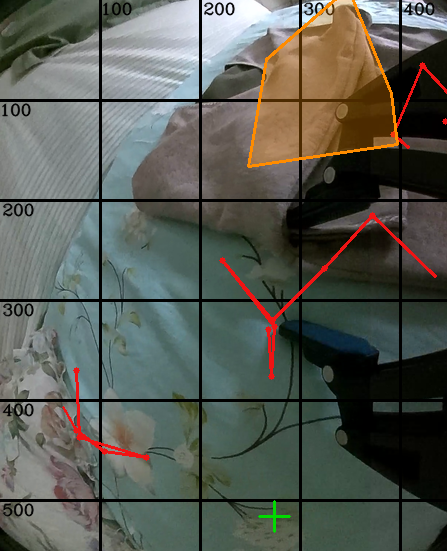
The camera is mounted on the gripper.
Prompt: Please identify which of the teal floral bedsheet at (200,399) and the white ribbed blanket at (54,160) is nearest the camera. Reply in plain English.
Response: Should be the teal floral bedsheet.

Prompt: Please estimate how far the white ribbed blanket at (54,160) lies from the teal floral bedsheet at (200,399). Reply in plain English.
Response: ~15.4 in

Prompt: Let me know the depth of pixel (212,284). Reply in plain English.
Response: Roughly 6.0 in.

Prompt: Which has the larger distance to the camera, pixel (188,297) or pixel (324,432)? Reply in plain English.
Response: My answer is pixel (188,297).

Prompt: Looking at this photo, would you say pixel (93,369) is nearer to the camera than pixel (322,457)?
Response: nope

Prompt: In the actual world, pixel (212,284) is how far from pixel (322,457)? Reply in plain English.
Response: Close to 5.0 in.

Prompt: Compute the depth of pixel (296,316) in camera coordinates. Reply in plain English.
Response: Around 4.5 in.

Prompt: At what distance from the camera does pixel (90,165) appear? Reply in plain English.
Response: Around 12.0 in.

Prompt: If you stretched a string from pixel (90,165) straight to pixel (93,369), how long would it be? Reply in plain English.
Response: ~12.5 in

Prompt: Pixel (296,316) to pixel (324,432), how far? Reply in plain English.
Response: I get 2.5 in.

